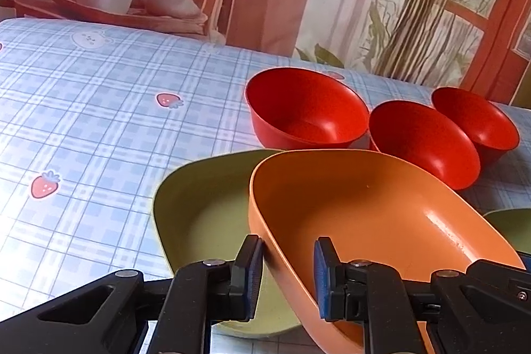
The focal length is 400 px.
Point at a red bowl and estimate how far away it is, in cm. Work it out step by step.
Position in the image: (300, 109)
Endpoints: (250, 108), (367, 108)
Span in pixels = 367 - 250 = 117 px
Actual span ≈ 10.5 cm
Distance from the camera = focal length × actual span / span in pixels = 400 × 10.5 / 117 = 35.9 cm
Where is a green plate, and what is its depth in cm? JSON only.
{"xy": [200, 208], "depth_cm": 28.4}
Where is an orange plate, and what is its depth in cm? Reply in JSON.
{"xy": [384, 210], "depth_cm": 20.9}
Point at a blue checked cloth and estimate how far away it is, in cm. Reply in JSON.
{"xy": [14, 181], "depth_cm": 26.6}
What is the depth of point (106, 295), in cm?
8.2
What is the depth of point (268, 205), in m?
0.185
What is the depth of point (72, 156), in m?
0.302
